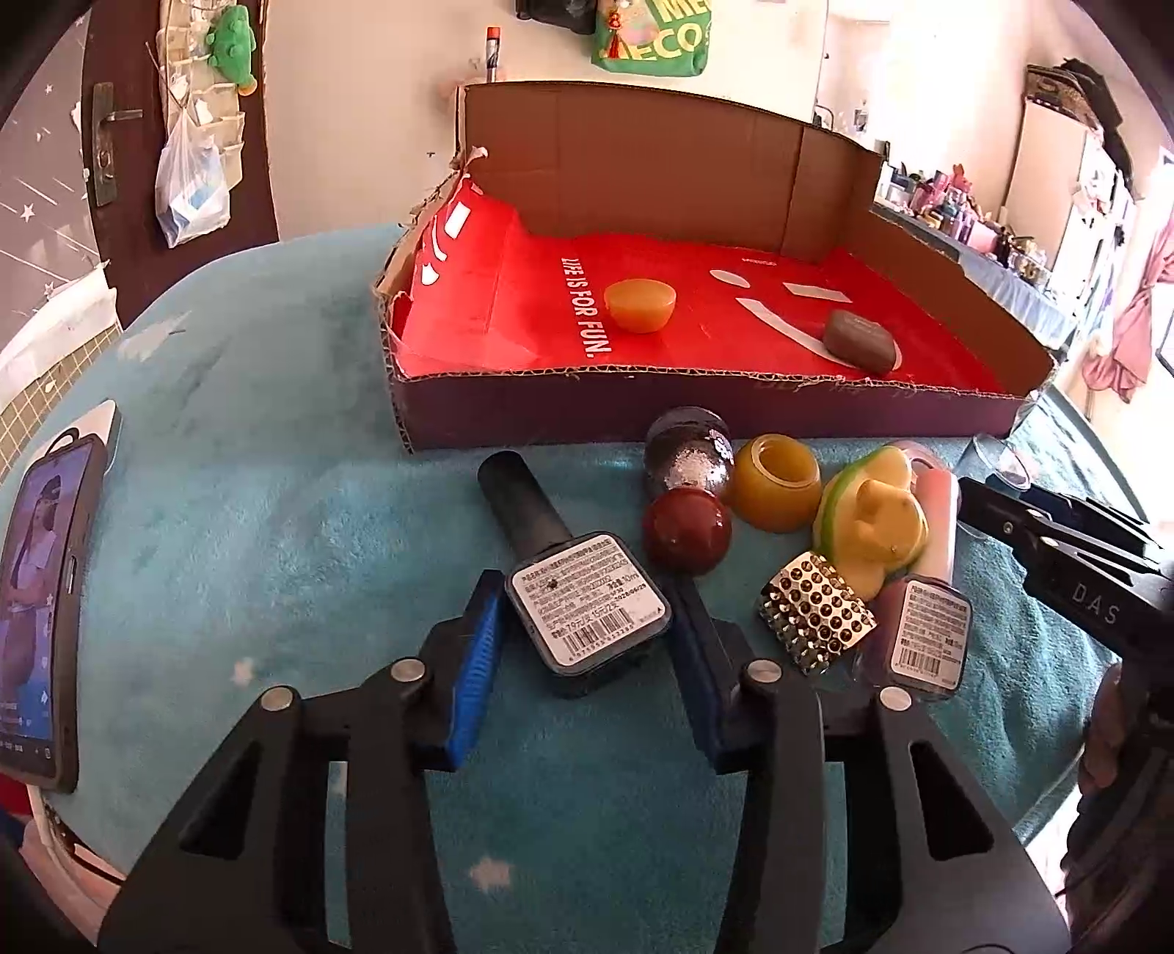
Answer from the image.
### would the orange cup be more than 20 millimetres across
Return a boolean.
true

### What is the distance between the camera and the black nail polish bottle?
105 millimetres

